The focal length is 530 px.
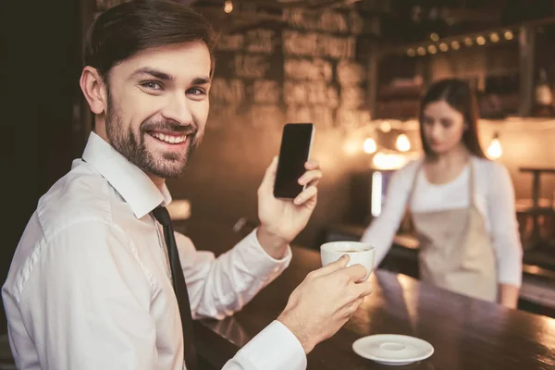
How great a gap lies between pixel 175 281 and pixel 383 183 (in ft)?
12.6

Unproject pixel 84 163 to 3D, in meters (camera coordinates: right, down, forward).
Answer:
(-0.44, -0.05, 1.20)

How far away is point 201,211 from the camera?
4340mm

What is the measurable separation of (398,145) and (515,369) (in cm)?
405

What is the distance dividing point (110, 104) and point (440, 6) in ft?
12.4

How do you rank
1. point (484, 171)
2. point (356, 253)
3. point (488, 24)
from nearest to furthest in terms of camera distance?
point (356, 253) < point (484, 171) < point (488, 24)

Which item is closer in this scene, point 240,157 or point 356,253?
point 356,253

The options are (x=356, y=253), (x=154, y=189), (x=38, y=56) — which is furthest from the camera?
(x=38, y=56)

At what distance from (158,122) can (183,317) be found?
1.57 feet

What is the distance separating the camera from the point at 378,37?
505 centimetres

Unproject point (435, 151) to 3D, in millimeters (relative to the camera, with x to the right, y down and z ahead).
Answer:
(775, -166, 2609)

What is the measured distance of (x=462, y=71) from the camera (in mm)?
4508

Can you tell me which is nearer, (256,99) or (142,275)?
(142,275)

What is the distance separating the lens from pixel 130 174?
118cm

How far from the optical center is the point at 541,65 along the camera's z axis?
3.73m

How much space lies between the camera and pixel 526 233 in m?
3.69

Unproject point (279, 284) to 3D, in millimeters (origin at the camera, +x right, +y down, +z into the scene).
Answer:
(8, 362, 1933)

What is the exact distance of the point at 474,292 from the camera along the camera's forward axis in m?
2.49

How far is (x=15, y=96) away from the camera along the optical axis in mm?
3438

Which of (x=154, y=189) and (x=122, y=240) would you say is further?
(x=154, y=189)

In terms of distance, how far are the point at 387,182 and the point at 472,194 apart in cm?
239

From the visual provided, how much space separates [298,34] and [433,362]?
3.86 metres

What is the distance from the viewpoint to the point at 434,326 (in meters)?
1.46
